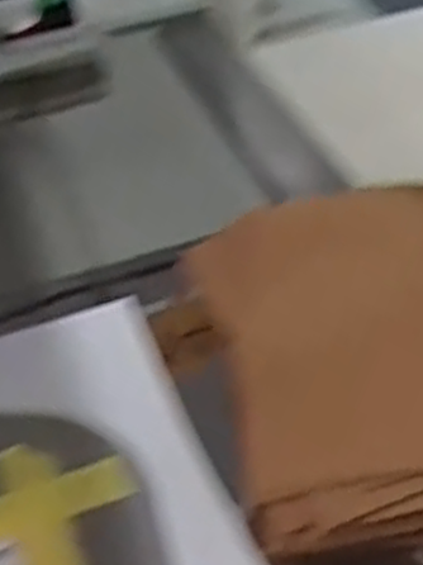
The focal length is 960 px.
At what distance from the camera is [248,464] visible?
44.3 centimetres

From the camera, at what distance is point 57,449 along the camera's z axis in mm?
487

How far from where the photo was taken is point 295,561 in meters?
0.432

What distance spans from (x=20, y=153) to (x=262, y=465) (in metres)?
0.324

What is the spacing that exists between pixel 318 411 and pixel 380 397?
34 mm

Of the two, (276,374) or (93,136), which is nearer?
(276,374)

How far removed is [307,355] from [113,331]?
0.121 m

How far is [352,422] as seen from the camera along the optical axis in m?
0.458

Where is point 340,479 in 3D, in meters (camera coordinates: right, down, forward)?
(0.059, 0.089, 0.439)

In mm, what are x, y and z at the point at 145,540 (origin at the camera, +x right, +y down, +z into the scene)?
(-29, 115, 441)

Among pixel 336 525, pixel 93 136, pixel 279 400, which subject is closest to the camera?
pixel 336 525

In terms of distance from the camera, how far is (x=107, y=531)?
44.7 cm

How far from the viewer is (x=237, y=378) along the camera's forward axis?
48.2 centimetres

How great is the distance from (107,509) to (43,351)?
0.110m

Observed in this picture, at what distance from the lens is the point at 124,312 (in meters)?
0.556

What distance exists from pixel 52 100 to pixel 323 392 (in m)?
0.326

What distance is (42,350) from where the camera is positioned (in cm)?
53.2

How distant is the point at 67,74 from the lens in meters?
0.683

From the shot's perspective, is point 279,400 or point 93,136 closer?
point 279,400

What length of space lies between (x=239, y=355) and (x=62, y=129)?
266 mm

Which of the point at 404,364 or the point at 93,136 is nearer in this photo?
the point at 404,364

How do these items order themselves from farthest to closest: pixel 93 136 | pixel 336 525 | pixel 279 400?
1. pixel 93 136
2. pixel 279 400
3. pixel 336 525

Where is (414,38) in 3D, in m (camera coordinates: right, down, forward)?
(0.155, -0.186, 0.714)
